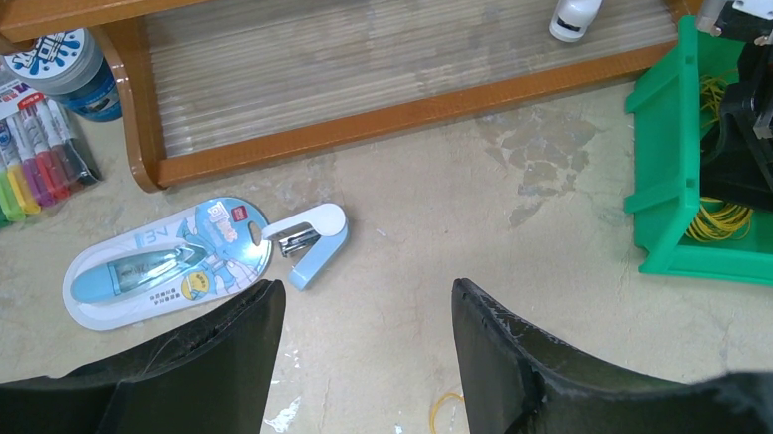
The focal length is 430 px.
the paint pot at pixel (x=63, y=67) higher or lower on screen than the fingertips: higher
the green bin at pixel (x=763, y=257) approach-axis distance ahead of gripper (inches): 4
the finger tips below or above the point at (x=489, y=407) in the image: above
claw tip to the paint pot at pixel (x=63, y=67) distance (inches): 12
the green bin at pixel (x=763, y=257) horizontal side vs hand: right
